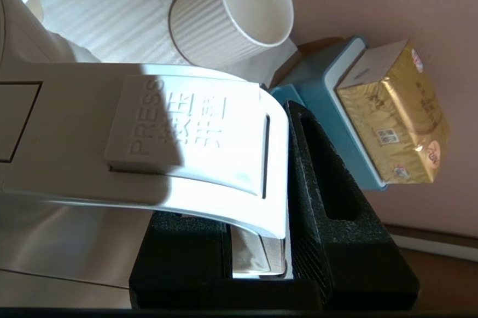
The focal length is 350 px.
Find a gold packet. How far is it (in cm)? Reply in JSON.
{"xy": [385, 92], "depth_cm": 34.5}
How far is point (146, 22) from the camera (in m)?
0.326
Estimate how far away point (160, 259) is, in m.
0.072
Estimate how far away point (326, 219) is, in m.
0.079
